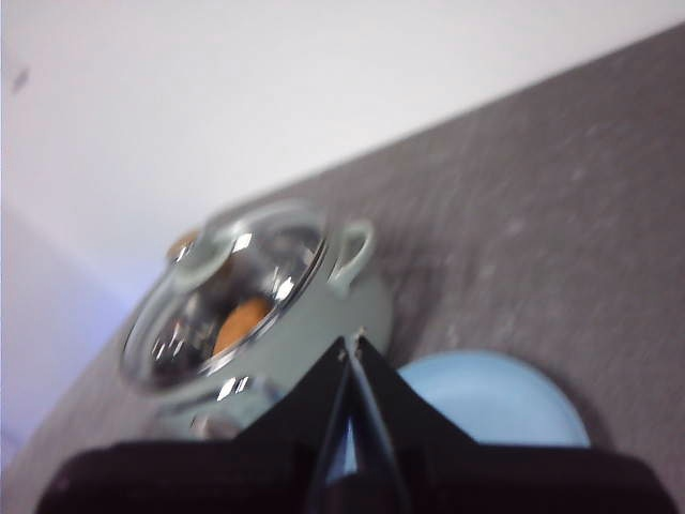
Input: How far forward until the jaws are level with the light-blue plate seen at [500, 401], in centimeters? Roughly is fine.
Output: 18 centimeters.
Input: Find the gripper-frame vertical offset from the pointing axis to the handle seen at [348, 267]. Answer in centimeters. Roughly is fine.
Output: Down: 8 centimeters.
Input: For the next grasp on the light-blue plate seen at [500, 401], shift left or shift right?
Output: Right.
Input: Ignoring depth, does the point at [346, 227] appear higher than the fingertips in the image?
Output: Yes.
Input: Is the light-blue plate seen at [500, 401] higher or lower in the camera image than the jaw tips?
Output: Lower.
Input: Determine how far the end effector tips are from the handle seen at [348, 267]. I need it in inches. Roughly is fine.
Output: 10 inches.
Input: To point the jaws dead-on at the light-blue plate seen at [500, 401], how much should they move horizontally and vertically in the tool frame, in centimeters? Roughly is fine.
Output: Right: 11 centimeters / down: 16 centimeters.
